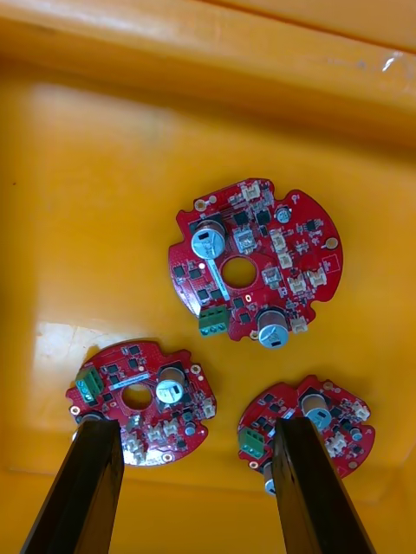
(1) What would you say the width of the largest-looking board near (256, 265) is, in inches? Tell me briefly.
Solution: The largest-looking board near (256, 265) has a width of 3.6 inches.
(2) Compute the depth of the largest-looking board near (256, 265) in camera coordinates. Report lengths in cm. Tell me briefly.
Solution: In camera coordinates, the largest-looking board near (256, 265) has a depth of 18.1 centimetres.
